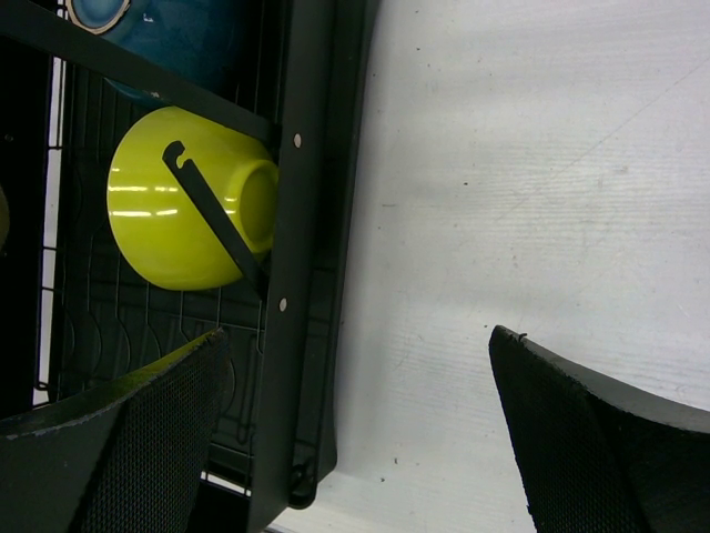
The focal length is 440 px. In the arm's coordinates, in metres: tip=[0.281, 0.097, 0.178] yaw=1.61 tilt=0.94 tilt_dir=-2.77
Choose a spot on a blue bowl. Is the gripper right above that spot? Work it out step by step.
Blue bowl: at (193, 38)
Going straight down, the gripper lands at: (462, 298)
Offset right in the image ≈ -0.140 m
Offset up in the image ≈ 0.161 m
Image right, in the arm's axes = (cos(yaw), sin(yaw)) = (cos(1.61), sin(1.61)) = (-0.039, 0.999)
Image up, in the arm's axes = (-sin(yaw), cos(yaw)) = (-0.999, -0.039)
Move = offset right × image right + offset up × image up = -0.140 × (-0.039, 0.999) + 0.161 × (-0.999, -0.039) = (-0.155, -0.146) m
New position = tip + move = (0.281, 0.097) + (-0.155, -0.146) = (0.126, -0.049) m
Distance to move = √((-0.155)² + (-0.146)²) = 0.213 m
Lined up (within 0.02 m)? 0.213 ≥ 0.02, so no
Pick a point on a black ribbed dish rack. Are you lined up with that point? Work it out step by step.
Black ribbed dish rack: at (302, 82)
Going straight down, the gripper lands at: (462, 298)
Offset right in the image ≈ -0.065 m
Offset up in the image ≈ 0.122 m
Image right, in the arm's axes = (cos(yaw), sin(yaw)) = (cos(1.61), sin(1.61)) = (-0.039, 0.999)
Image up, in the arm's axes = (-sin(yaw), cos(yaw)) = (-0.999, -0.039)
Move = offset right × image right + offset up × image up = -0.065 × (-0.039, 0.999) + 0.122 × (-0.999, -0.039) = (-0.119, -0.070) m
New position = tip + move = (0.281, 0.097) + (-0.119, -0.070) = (0.162, 0.027) m
Distance to move = √((-0.119)² + (-0.070)²) = 0.138 m
Lined up (within 0.02 m)? 0.138 ≥ 0.02, so no
